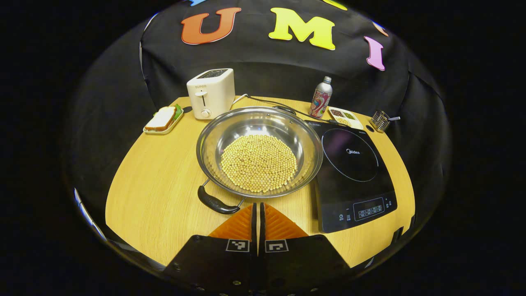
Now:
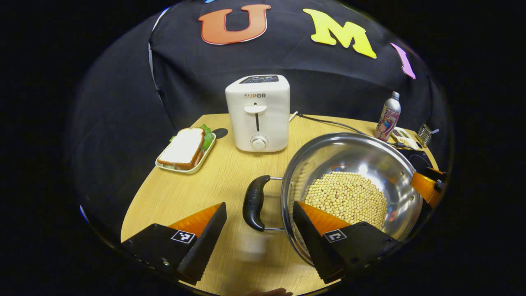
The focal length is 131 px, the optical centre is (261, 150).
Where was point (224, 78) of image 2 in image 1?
[196, 70]
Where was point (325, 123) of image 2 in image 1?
[265, 102]
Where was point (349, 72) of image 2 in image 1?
[301, 63]
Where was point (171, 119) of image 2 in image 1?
[154, 100]
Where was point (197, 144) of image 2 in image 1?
[170, 116]
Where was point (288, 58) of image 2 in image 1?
[246, 53]
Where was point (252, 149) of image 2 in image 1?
[202, 117]
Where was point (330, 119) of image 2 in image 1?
[272, 99]
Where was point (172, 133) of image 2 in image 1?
[155, 110]
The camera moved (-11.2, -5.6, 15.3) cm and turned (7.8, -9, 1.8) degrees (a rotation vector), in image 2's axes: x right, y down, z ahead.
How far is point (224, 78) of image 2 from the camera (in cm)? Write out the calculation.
Same point in image 1: (196, 70)
Lens distortion: too large to triangulate
Depth by eye ≈ 43.0 cm
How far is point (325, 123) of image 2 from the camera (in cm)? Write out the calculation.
Same point in image 1: (265, 102)
Lens distortion: too large to triangulate
Depth by eye ≈ 37.3 cm
